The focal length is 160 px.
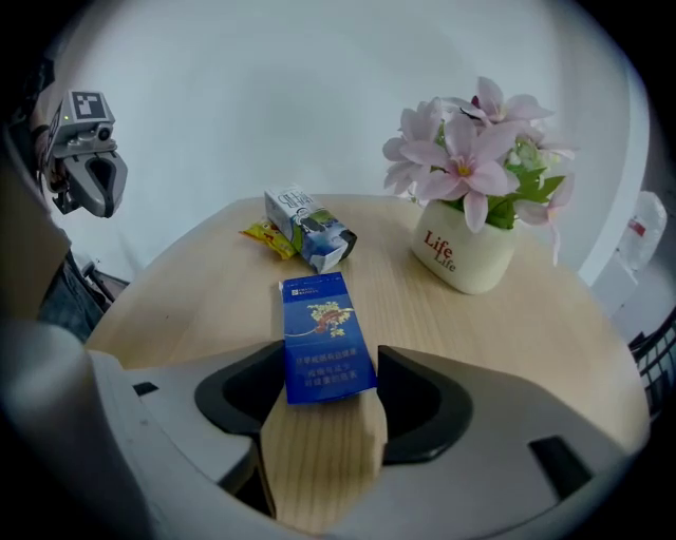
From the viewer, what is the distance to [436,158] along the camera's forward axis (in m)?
0.08

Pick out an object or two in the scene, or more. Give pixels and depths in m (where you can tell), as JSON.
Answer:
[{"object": "worktop", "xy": [180, 306]}, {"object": "blue cigarette packet", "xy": [322, 327], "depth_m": 0.105}]

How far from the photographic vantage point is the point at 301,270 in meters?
0.18

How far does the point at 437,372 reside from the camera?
5.1 centimetres

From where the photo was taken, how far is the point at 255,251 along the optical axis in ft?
0.71

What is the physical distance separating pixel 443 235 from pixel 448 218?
0.02 meters

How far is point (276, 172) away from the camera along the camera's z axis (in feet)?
1.37

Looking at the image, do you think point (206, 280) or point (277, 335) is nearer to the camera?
point (277, 335)

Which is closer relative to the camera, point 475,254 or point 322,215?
point 475,254

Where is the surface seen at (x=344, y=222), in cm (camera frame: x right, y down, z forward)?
(1.7, -8.4, 28.4)

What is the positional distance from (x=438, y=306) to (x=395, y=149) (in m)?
0.15

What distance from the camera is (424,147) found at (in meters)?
0.08

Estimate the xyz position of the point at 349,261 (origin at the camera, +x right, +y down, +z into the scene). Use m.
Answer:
(0.017, -0.009, 0.195)

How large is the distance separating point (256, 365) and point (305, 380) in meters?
0.04

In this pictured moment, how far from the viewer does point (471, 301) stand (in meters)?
0.14

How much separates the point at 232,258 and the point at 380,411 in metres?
0.24

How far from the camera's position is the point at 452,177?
76mm

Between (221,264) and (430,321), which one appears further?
(221,264)
